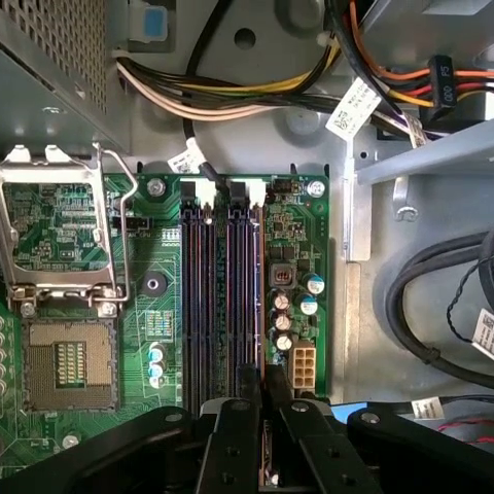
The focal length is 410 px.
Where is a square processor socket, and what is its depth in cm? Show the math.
Pixel: (71, 369)
Endpoints: (25, 366), (116, 364)
Size in the image = sqrt((116 - 25)^2 + (366 - 364)^2) = 91 px
Actual size ≈ 4.1 cm
Distance from the camera = focal length * actual size / size in the image = 410 * 4.1 / 91 = 18.5 cm
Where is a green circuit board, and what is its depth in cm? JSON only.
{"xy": [53, 216], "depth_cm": 18.1}
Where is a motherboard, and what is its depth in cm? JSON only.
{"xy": [13, 378], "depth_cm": 18.4}
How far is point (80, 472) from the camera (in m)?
0.079
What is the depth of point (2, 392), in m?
0.183
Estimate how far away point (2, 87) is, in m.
0.095
